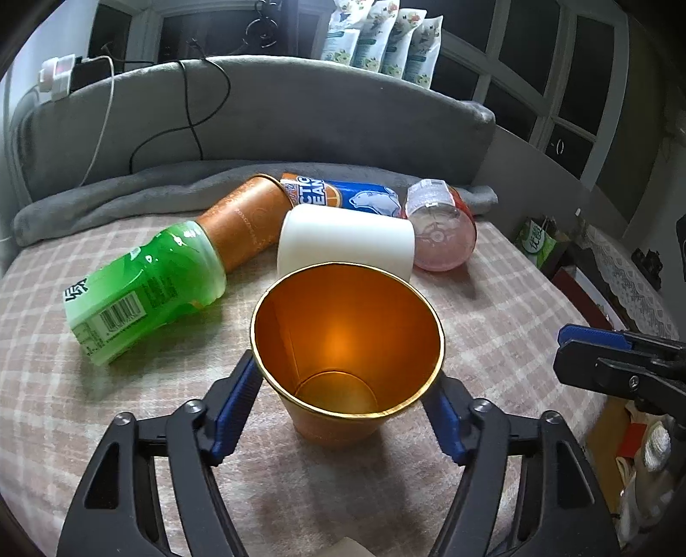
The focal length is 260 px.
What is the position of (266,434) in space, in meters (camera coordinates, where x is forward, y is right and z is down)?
(0.132, -0.042, 0.086)

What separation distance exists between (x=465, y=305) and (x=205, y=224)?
0.252 metres

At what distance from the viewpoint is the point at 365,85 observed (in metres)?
0.282

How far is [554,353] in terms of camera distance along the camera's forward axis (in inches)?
8.38

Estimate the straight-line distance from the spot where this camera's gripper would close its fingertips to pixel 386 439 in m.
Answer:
0.067

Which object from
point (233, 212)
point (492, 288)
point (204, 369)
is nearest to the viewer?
point (204, 369)

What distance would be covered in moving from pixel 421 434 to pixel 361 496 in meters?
0.056

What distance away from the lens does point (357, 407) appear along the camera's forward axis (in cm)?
14.2

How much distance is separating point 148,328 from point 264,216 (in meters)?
0.129

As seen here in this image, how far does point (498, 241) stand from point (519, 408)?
30.5 centimetres

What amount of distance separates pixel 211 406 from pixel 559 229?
1.087 metres

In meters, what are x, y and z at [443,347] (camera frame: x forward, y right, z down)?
(0.089, 0.038, 0.023)

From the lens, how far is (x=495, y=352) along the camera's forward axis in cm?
20.4

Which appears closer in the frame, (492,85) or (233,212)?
(233,212)

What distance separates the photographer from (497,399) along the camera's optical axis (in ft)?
0.551

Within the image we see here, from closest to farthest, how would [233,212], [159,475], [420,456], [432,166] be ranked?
[159,475] < [420,456] < [233,212] < [432,166]

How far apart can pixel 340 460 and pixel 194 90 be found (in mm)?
389

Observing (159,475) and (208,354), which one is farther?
(208,354)

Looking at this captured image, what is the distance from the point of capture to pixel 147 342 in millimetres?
155

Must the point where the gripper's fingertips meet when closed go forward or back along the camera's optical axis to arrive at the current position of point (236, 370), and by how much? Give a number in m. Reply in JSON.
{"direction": "back", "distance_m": 0.036}

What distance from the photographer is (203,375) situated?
150 millimetres

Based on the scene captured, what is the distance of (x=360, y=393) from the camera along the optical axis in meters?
0.147

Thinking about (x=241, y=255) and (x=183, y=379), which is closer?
(x=183, y=379)

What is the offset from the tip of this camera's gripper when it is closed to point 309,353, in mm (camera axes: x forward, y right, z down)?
(9, -15, 2)

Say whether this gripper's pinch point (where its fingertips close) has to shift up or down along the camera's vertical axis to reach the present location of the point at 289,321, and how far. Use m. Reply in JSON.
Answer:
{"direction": "up", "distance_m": 0.018}

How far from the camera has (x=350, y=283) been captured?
0.403 ft

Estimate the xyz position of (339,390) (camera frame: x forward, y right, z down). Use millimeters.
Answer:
(148, 1, 62)
